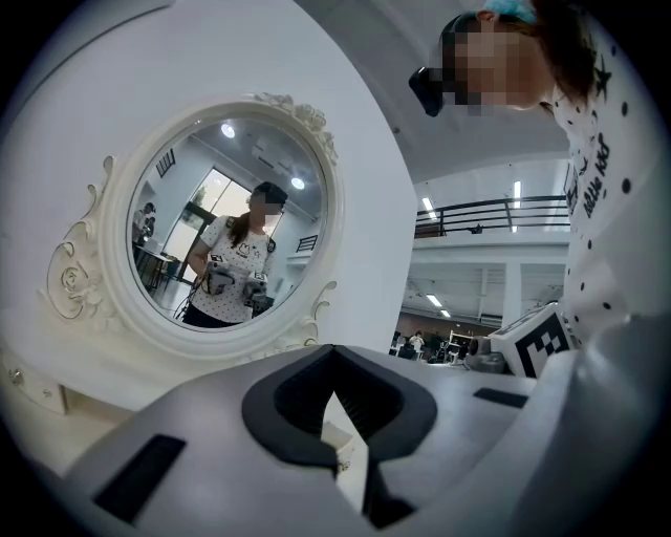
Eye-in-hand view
Measured from the camera, pixel (194,305) is 0.252 m away.
From the lens, pixel (319,136) is about 0.387 m away.
The straight-line distance between pixel (453,280) and pixel (319,136) is 4.142 m.
The estimated distance from pixel (403,194) to pixel (375,282) is 0.619 m.
